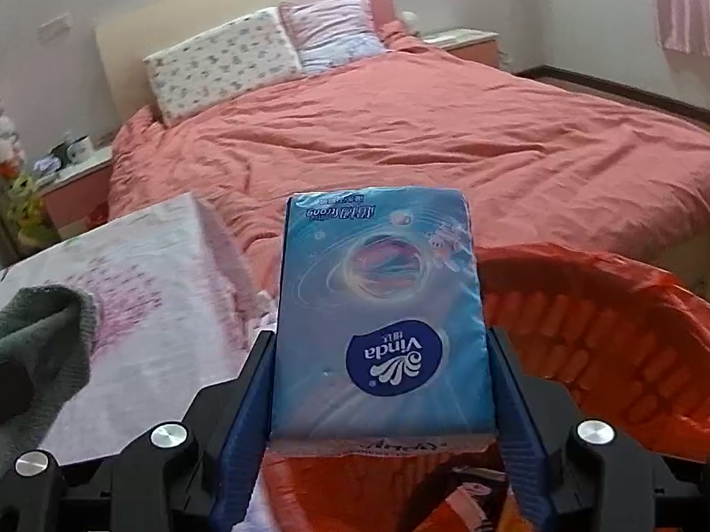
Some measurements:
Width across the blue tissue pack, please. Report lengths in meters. 0.048 m
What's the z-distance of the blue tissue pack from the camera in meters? 0.104 m
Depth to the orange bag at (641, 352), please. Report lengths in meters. 0.300 m
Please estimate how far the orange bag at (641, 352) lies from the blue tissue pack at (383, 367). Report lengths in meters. 0.274 m
